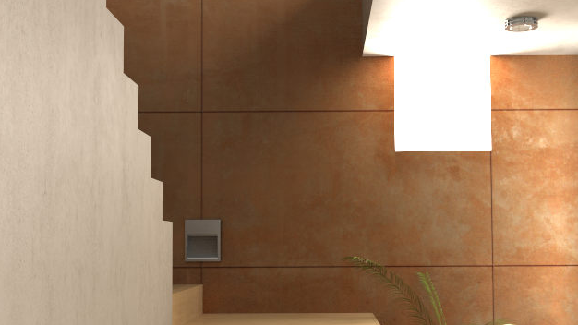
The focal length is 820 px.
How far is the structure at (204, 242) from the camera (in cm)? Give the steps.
Edges: (202, 219), (202, 261)
True span ≈ 26.1 cm
Apparent span = 261 − 219 = 42 px
Distance from the camera = focal length × true span / apparent span = 820 × 26.1 / 42 = 509.6 cm
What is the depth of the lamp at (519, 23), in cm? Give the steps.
Edges: (505, 24), (538, 23)
True span ≈ 17.3 cm
Apparent span = √((538 − 505)² + (24 − 23)²) = 33 px
Distance from the camera = focal length × true span / apparent span = 820 × 17.3 / 33 = 429.9 cm
